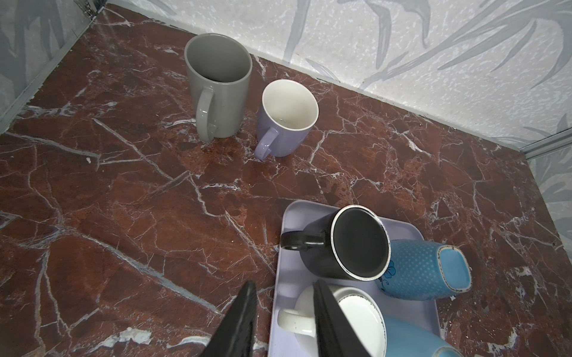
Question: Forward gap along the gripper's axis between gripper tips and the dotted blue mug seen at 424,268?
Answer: ~11cm

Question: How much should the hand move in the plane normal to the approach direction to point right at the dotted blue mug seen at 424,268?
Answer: 18cm to the right, then 12cm down

